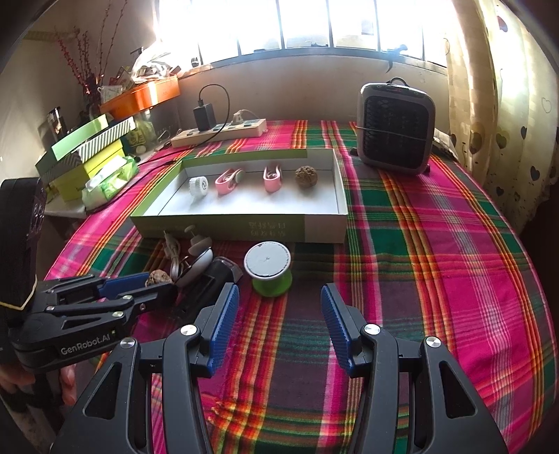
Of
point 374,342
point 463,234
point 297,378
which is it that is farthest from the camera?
point 463,234

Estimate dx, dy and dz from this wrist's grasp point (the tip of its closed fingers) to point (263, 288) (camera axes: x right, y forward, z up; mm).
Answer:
(-13, 38, -7)

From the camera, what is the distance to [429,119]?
0.666 feet

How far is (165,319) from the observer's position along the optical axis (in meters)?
0.156

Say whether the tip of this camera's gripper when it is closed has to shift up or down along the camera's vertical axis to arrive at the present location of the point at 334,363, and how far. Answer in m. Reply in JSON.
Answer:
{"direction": "down", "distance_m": 0.050}

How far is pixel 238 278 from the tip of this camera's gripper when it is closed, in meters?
0.054

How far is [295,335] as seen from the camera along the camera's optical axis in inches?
5.57

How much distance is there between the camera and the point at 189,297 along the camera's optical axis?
149mm

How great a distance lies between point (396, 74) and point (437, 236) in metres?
0.522

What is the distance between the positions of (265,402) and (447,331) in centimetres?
14.5

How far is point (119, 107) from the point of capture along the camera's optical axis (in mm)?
436

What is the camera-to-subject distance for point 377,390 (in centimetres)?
4.4

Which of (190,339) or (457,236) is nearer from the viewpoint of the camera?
(190,339)

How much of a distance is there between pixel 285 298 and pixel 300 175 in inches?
6.14

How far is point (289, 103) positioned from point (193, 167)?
40.6 centimetres

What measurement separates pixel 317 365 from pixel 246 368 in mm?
48

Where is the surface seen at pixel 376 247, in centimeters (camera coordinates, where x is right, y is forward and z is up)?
(9.3, 18.9, -1.3)

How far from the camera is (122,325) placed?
0.087m

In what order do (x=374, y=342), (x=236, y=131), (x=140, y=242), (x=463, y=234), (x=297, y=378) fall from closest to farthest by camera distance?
1. (x=374, y=342)
2. (x=297, y=378)
3. (x=463, y=234)
4. (x=140, y=242)
5. (x=236, y=131)

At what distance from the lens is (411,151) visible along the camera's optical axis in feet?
0.798

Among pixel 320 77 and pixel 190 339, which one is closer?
pixel 190 339

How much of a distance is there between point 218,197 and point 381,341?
0.257 m

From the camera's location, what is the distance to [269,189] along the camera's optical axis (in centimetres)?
27.0

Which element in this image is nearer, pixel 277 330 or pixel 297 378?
pixel 297 378

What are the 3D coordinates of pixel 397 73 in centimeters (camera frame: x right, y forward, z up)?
(33.2, 40.5, 44.7)

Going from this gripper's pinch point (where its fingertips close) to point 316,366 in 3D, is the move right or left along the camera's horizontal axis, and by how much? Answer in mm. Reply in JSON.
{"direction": "right", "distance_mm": 25}

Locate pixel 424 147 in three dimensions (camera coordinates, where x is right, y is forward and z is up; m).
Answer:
(0.202, 0.229, 0.119)
